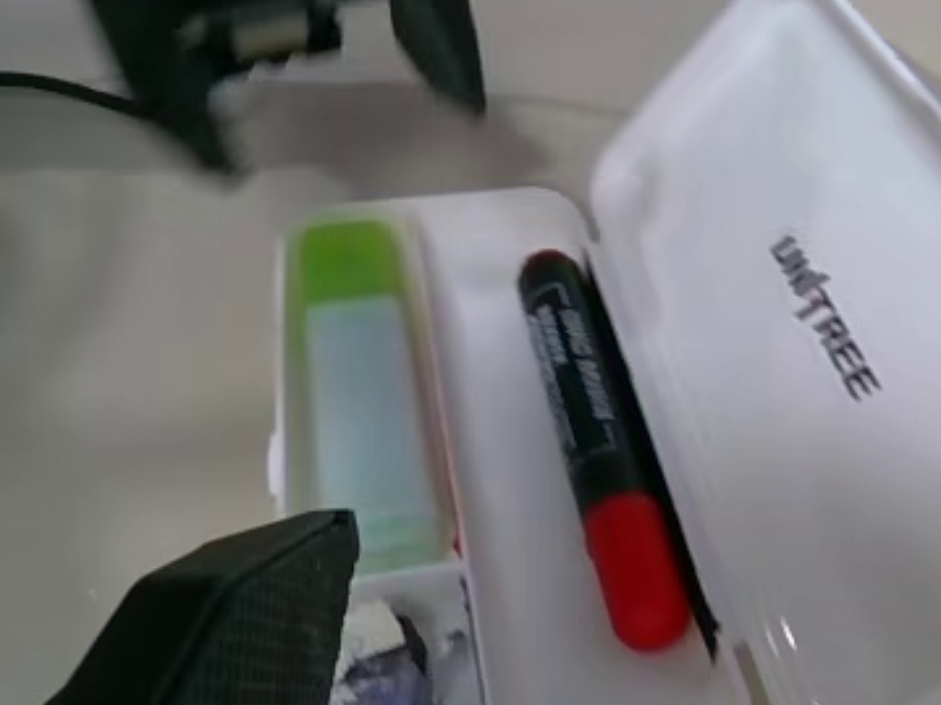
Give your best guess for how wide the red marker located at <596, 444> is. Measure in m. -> 0.016 m
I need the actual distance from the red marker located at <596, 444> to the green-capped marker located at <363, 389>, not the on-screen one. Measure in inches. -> 2.5 in
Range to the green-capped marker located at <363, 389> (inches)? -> 10.1 in
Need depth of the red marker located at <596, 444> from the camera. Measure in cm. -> 23.9 cm
